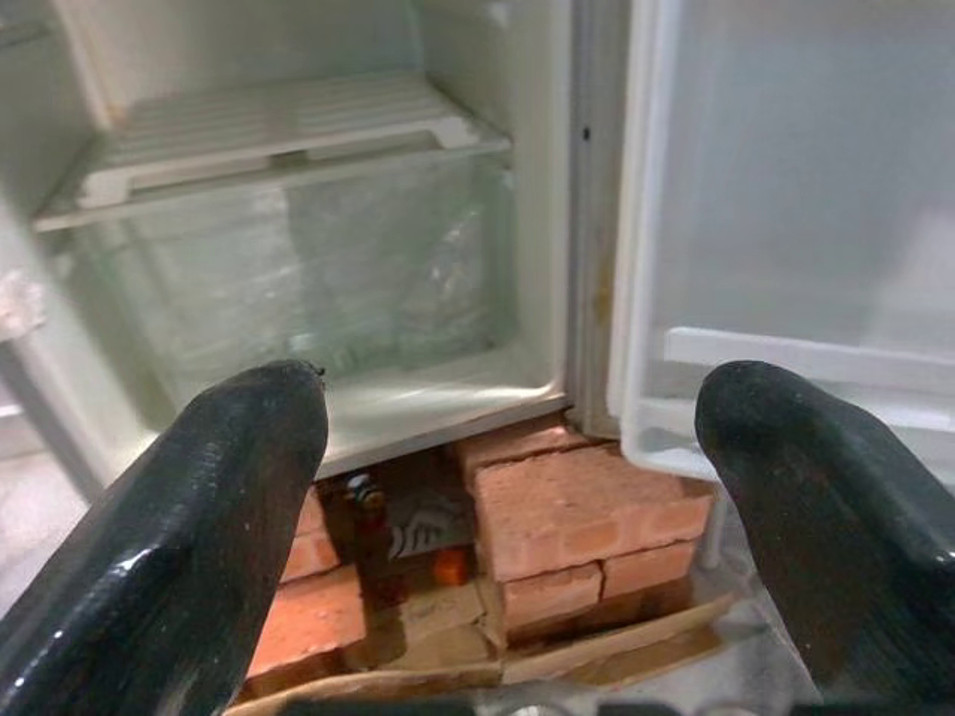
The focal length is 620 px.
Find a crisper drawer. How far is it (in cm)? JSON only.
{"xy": [355, 275], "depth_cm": 56.6}
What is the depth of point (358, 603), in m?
0.640
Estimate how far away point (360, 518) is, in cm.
79.4
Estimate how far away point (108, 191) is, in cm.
45.7
